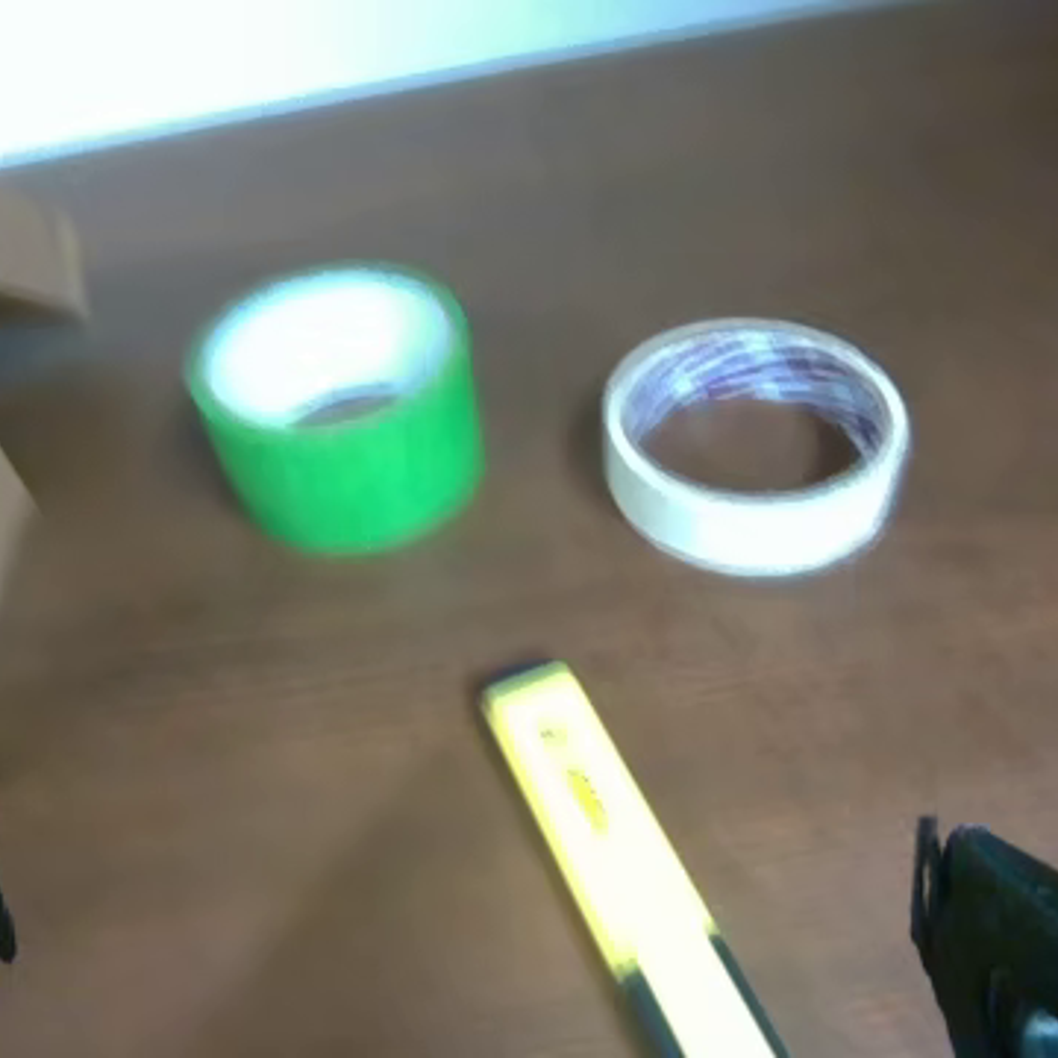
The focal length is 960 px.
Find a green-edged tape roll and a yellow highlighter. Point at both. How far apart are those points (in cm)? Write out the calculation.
Green-edged tape roll: pixel (327, 368), depth ≈ 35.3 cm
Yellow highlighter: pixel (692, 1000), depth ≈ 19.3 cm
Offset in the image plane ≈ 18.2 cm
Depth offset = 35.3 - 19.3 = 16.0 cm
Distance = sqrt(offset in the image plane^2 + depth offset^2) = sqrt(18.2^2 + 16.0^2) = 24.2 cm
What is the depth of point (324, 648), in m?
0.285
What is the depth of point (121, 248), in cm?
47.0
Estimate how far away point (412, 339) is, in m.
0.336
